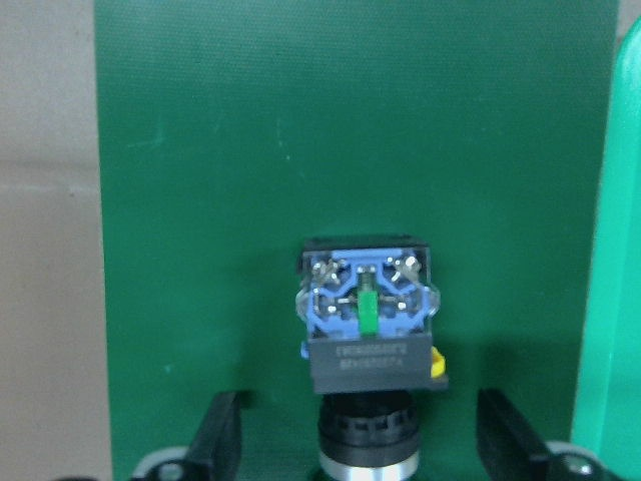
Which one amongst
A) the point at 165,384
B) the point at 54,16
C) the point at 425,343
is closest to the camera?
the point at 425,343

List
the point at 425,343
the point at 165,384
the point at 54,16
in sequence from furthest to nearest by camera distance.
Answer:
the point at 54,16 > the point at 165,384 > the point at 425,343

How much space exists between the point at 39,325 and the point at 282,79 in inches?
6.74

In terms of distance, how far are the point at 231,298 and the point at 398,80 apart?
3.17 inches

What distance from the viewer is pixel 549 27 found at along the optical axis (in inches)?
5.16

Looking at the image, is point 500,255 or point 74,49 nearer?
point 500,255

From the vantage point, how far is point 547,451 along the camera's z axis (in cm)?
11.2

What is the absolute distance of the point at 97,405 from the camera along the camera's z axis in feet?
0.728

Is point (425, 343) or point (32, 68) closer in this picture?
point (425, 343)

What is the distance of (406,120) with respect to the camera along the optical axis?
0.134 meters

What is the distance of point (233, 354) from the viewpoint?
0.143 m

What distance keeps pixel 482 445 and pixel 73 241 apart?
18.8 centimetres

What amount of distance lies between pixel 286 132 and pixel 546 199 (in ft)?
0.261

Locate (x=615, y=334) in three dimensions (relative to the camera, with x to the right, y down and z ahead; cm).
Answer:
(12.3, 4.1, 19.7)

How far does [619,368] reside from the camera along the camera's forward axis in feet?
0.670

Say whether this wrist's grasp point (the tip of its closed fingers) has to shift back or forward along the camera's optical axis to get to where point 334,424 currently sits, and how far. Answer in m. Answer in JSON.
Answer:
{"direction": "back", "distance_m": 0.026}

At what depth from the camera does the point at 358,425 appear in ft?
0.424

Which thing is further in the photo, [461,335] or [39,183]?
[39,183]

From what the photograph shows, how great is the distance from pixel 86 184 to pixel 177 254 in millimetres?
98

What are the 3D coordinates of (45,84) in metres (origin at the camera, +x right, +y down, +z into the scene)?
(-0.122, -0.066, 0.200)

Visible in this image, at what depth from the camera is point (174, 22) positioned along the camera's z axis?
0.128 m

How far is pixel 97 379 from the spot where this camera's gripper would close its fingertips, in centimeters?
13.5

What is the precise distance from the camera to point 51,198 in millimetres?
207

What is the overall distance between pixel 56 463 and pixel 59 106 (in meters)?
0.171

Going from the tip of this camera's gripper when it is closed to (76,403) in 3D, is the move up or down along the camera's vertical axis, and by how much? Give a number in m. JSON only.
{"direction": "down", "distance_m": 0.020}

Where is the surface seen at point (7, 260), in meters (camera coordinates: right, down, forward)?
(-0.146, 0.010, 0.211)

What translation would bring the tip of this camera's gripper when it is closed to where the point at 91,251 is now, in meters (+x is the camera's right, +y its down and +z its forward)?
(-0.118, -0.054, 0.052)
